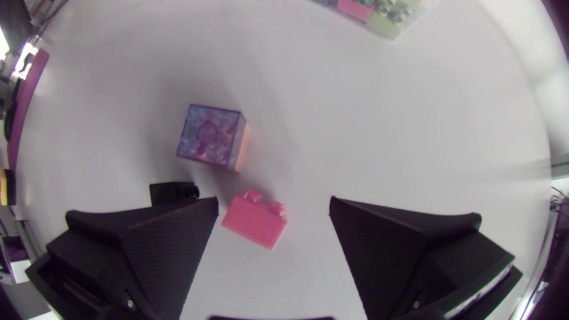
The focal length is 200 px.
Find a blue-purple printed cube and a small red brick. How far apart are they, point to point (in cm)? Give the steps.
Blue-purple printed cube: at (212, 134), depth ≈ 10.3 cm
Small red brick: at (255, 220), depth ≈ 10.3 cm
Difference in the image plane ≈ 5.1 cm
Depth difference = 10.3 − 10.3 = 0.0 cm
Distance = √(difference in the image plane² + depth difference²) = √(5.1² + 0.0²) = 5.1 cm
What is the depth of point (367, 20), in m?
0.143
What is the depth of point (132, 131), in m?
0.144
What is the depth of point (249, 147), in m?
0.140
